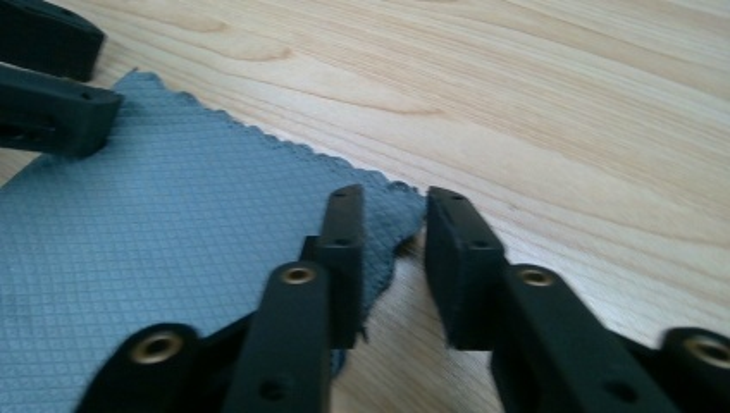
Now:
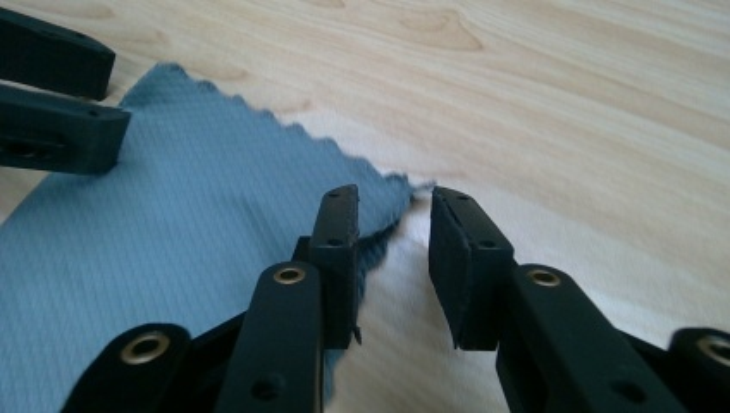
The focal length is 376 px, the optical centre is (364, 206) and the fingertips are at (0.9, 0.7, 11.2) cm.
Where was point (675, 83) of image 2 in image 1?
[637, 28]
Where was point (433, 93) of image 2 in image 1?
[409, 40]
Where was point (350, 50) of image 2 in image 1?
[328, 3]
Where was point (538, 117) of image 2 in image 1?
[510, 60]
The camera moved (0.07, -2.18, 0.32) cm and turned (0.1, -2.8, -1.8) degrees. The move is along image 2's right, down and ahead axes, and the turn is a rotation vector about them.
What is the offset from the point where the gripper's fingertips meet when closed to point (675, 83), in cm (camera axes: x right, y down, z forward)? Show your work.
Match in image 1: (637, 28)
Lens distortion: small
Corrected for the turn = (637, 28) rotated by (-0.1, 2.8, 1.8) degrees = (672, 31)
Disparity in y = 31 - 83 = -52 px
Pixels from centre = 31 - 206 = -175 px
Depth = (focal length × move down - pixels from centre × move ahead) / disparity = (376 × (-2.18) - (-175) × 0.32) / (-52) = (-819.68 - (-56)) / (-52) = -763.68 / (-52) = 14.7 cm
Right of the camera ≈ 12.3 cm
Down from the camera ≈ -4.9 cm
Offset = (right, down, depth) - fingertips = (12.3, -4.9, 14.7) - (0.9, 0.7, 11.2) = (11.4, -5.6, 3.5) cm
Between the fingers? no
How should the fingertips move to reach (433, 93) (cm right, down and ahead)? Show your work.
Match in image 1: (409, 40)
Lens distortion: small
Corrected for the turn = (409, 40) rotated by (-0.1, 2.8, 1.8) degrees = (433, 41)
Disparity in y = 41 - 93 = -52 px
Pixels from centre = 41 - 206 = -165 px
Depth = (focal length × move down - pixels from centre × move ahead) / disparity = (376 × (-2.18) - (-165) × 0.32) / (-52) = (-819.68 - (-52.8)) / (-52) = -766.88 / (-52) = 14.7 cm
Right of the camera = (x - centre x) × depth / focal length = (433 - 364) × 14.7 / 376 = 2.7 cm
Down from the camera = (y - centre y) × depth / focal length = (93 - 206) × 14.7 / 376 = -4.4 cm
Offset = (right, down, depth) - fingertips = (2.7, -4.4, 14.7) - (0.9, 0.7, 11.2) = (1.8, -5.1, 3.5) cm
Between the fingers? no
